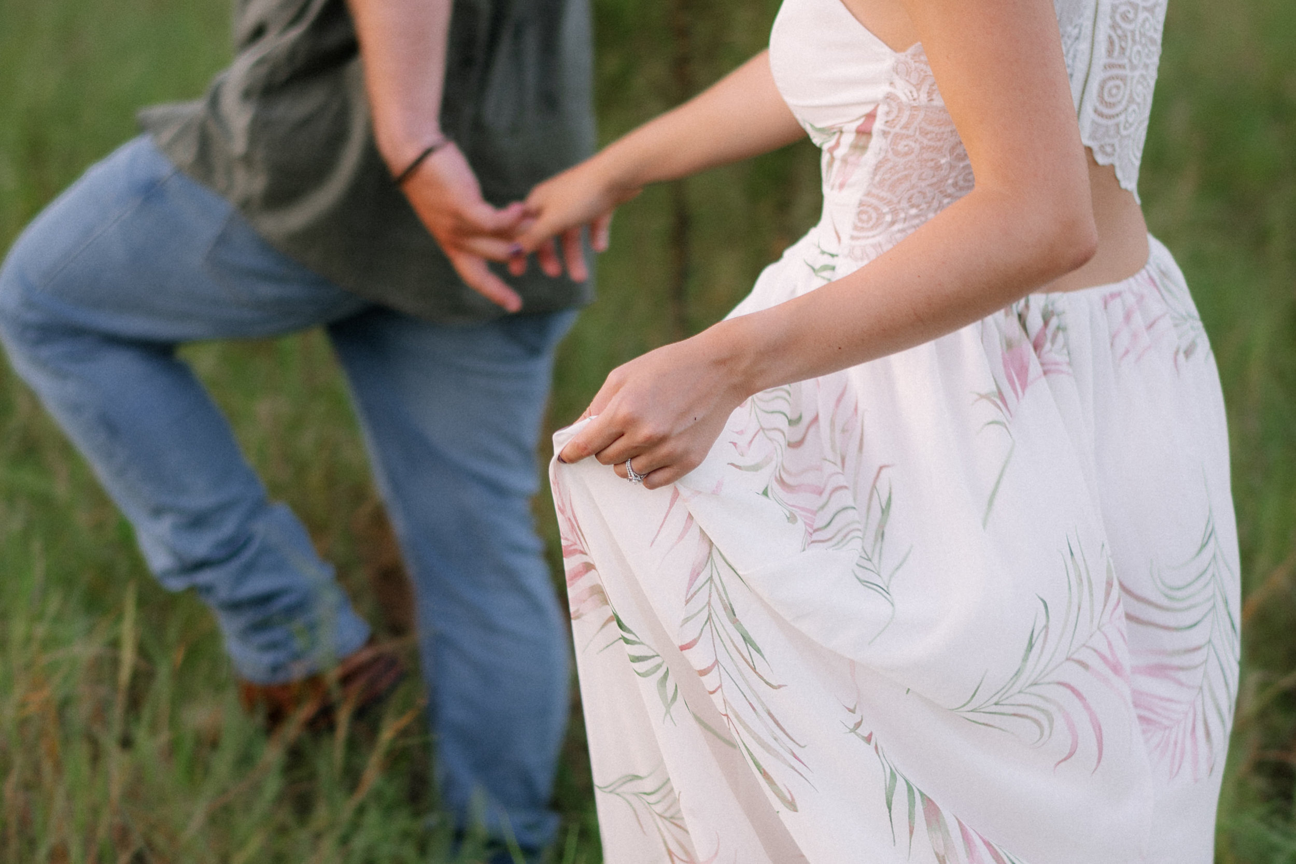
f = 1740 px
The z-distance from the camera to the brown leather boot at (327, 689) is 73.8 inches.
